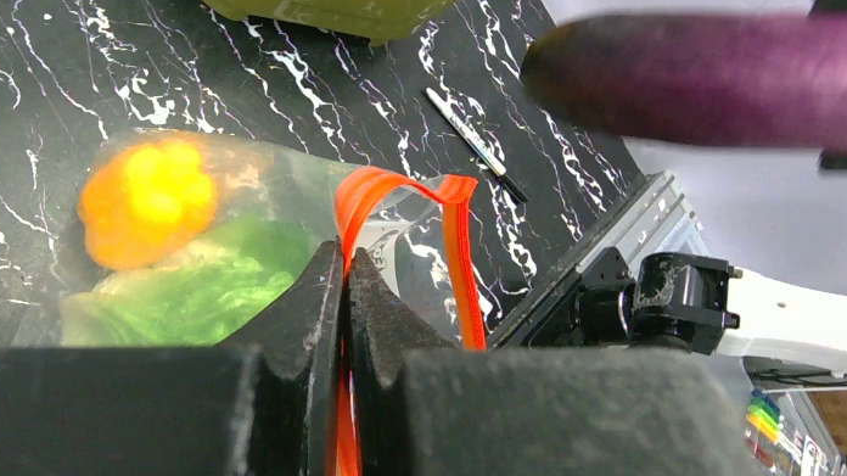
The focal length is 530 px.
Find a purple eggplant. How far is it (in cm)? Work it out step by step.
Pixel: (739, 80)
Edges: (700, 15), (700, 144)
Size in the image = 144 - 15 = 129 px
Real size ≈ 3.8 cm
Distance = focal length × real size / size in the image = 530 × 3.8 / 129 = 15.6 cm
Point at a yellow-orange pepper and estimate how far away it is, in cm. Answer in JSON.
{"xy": [147, 202], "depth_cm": 29.9}
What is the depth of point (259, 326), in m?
0.087
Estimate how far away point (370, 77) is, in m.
0.511
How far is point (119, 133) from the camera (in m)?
0.381
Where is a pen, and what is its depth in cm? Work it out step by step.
Pixel: (466, 132)
Edges: (427, 88), (526, 200)
Size in the image = √((526 - 427)² + (200 - 88)²) = 149 px
Real size ≈ 16.4 cm
Distance = focal length × real size / size in the image = 530 × 16.4 / 149 = 58.3 cm
